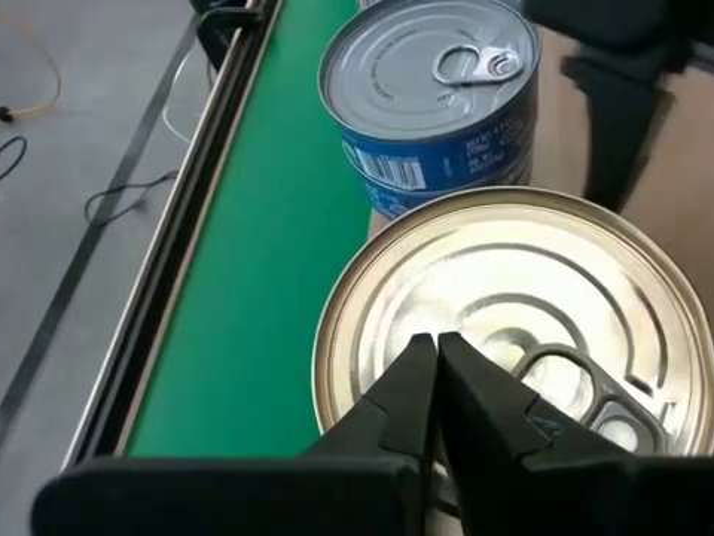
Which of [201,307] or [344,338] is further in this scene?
[201,307]

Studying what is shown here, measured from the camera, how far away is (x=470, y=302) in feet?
0.426

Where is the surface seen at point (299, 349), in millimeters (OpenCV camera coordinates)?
(-40, 57, 344)

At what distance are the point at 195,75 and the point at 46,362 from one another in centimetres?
106.1

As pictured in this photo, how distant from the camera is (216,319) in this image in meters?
0.371

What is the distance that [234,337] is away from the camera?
361 millimetres

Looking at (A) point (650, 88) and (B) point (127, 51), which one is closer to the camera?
(A) point (650, 88)

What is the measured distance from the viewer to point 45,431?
1.355 m

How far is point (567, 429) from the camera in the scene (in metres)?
0.062

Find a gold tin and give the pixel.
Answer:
[518, 350]

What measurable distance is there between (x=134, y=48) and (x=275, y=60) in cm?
179.3

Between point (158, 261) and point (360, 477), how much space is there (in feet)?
1.318

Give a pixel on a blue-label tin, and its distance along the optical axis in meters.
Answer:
(432, 101), 0.176 meters

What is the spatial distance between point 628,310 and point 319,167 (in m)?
0.313

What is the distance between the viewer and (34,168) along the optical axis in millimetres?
1799

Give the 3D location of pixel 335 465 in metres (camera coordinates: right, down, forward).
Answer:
(-0.002, 0.014, 0.035)

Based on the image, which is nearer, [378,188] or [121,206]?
[378,188]

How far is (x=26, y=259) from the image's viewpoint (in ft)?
5.355

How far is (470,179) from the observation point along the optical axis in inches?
7.30
